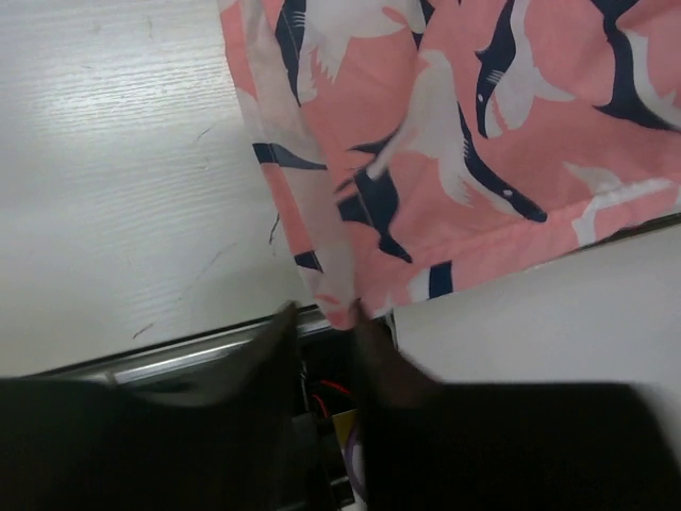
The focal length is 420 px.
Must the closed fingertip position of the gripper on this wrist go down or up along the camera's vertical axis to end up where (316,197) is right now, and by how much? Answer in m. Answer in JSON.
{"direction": "up", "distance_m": 0.057}

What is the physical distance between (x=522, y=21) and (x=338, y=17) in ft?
0.38

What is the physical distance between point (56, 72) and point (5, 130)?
44 millimetres

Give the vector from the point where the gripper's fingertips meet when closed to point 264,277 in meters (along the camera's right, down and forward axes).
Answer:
(-0.046, -0.004, 0.139)

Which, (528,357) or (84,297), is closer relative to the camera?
(84,297)

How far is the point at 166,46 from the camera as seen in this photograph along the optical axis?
0.23 meters

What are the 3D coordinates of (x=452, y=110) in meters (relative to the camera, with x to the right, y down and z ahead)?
(0.067, -0.089, 0.248)

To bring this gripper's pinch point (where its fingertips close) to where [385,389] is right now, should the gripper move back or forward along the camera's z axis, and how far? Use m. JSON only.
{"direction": "back", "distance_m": 0.076}

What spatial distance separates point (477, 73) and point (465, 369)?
0.730 feet

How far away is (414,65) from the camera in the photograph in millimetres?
243

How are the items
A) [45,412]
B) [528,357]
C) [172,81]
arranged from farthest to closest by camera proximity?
[528,357] > [172,81] > [45,412]

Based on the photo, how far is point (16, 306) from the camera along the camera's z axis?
26.2 cm

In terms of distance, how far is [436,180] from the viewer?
0.788 feet

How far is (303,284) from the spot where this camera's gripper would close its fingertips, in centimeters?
14.8

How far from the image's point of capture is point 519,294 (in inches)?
12.94

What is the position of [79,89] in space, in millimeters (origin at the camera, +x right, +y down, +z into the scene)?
(-147, -95, 232)

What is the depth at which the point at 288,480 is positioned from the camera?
181 mm

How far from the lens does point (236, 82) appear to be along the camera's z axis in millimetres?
247

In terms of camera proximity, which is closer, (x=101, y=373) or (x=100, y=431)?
(x=100, y=431)

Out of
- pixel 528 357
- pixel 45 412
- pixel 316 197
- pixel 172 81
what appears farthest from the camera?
pixel 528 357

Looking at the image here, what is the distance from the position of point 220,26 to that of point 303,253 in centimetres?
14.5

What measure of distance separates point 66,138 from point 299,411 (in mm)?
203

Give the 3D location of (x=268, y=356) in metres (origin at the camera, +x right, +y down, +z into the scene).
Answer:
(-0.016, 0.022, 0.094)

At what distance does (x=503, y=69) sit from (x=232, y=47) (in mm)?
165

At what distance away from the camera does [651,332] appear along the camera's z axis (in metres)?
0.37

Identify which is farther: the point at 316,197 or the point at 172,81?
the point at 316,197

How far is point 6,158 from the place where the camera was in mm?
236
